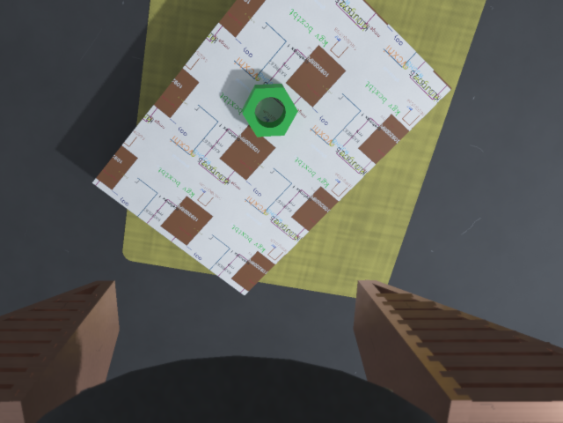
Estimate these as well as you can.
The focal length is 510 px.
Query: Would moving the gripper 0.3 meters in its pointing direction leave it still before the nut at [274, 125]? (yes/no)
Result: No.
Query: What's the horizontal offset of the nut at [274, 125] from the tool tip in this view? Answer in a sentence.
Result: The left/right displacement of the nut at [274, 125] relative to the tool tip is 0.026 meters to the right.
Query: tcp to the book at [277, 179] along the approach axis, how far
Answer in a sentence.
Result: The forward offset of the book at [277, 179] from the gripper's fingertips along the gripper's pointing direction is 0.252 meters.
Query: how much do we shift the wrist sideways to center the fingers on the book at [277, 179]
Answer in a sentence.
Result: Laterally, the book at [277, 179] lies away from the gripper tips by 0.030 meters to the right.
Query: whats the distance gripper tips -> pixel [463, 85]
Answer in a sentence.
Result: The gap from the gripper tips to pixel [463, 85] is around 0.330 meters.
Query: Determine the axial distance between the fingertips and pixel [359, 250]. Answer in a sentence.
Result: In the gripper's forward direction, the gap from the tips to pixel [359, 250] measures 0.287 meters.
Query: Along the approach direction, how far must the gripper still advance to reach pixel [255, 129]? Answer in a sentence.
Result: Pixel [255, 129] lies ahead of the gripper tips, along the gripper axis, by 0.233 meters.
